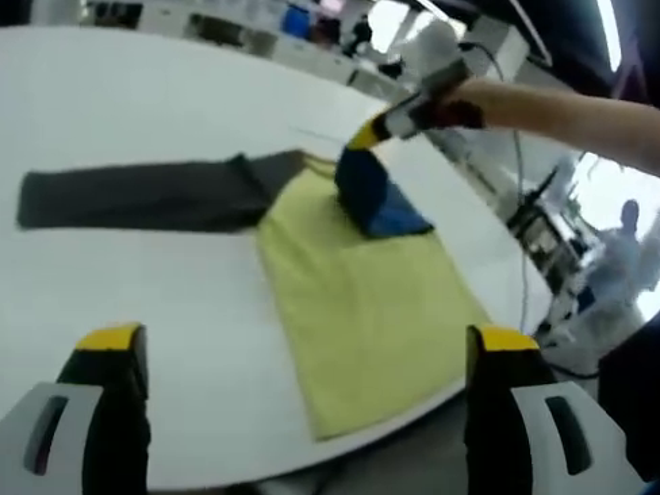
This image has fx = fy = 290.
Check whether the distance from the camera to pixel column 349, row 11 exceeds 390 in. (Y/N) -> N.
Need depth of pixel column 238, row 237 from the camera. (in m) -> 0.314 m from the camera.
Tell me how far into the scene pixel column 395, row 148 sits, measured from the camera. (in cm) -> Roughly 82.0 cm from the viewpoint.
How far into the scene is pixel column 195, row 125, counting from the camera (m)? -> Approximately 0.416 m.
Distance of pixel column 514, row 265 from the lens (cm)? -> The depth is 67.2 cm.
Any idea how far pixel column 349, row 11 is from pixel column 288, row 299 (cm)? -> 707.3 cm or so.
